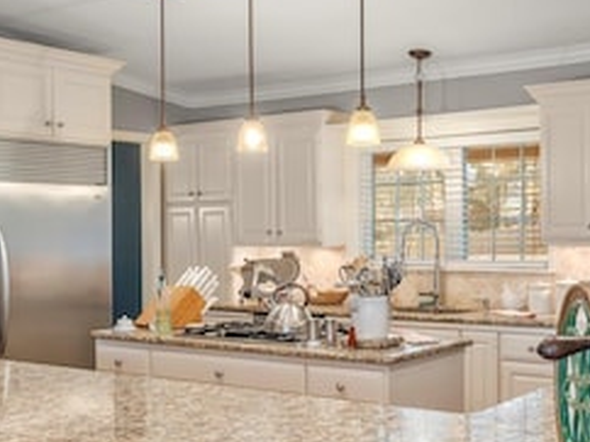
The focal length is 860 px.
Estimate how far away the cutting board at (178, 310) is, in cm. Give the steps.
Endpoints: (137, 317), (203, 317)
True size: about 35.4 cm
Apparent size = 203 - 137 = 66 px
Distance from the camera = focal length * true size / apparent size = 860 * 35.4 / 66 = 461.3 cm
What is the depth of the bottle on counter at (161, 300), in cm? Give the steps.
Endpoints: (159, 274), (164, 336)
True size: about 32.5 cm
Apparent size = sqrt((164 - 159)^2 + (336 - 274)^2) = 62 px
Distance from the camera = focal length * true size / apparent size = 860 * 32.5 / 62 = 450.8 cm
